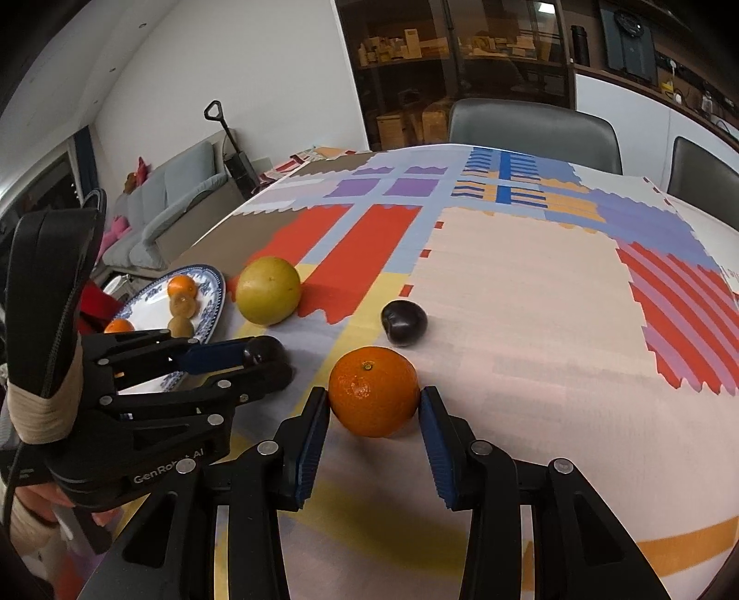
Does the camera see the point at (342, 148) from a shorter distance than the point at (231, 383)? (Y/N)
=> N
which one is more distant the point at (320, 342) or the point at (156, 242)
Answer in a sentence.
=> Between the point at (320, 342) and the point at (156, 242), the object deeper in the scene is the point at (156, 242).
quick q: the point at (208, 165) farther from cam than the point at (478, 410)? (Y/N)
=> Y
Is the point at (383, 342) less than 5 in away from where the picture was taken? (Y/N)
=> N
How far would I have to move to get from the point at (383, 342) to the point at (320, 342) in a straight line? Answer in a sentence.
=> The distance of the point at (383, 342) from the point at (320, 342) is about 1.6 in.
